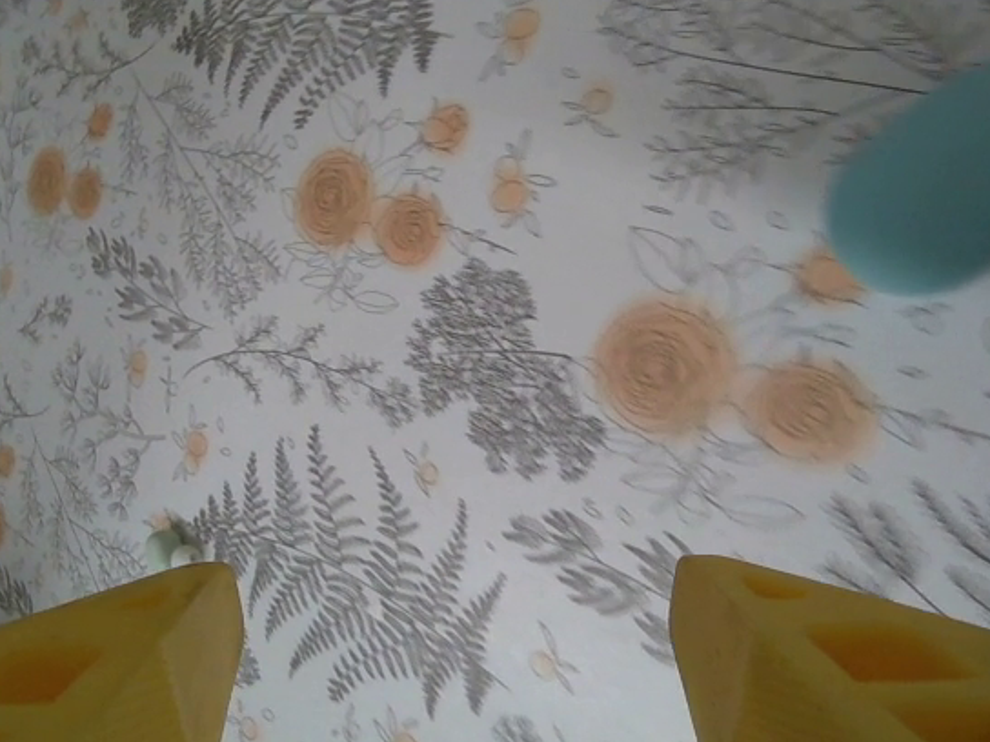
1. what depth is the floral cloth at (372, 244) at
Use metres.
0.277
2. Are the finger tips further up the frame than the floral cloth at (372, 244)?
no
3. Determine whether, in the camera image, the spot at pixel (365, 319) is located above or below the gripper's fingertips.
above
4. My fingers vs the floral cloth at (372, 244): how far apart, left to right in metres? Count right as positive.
-0.029
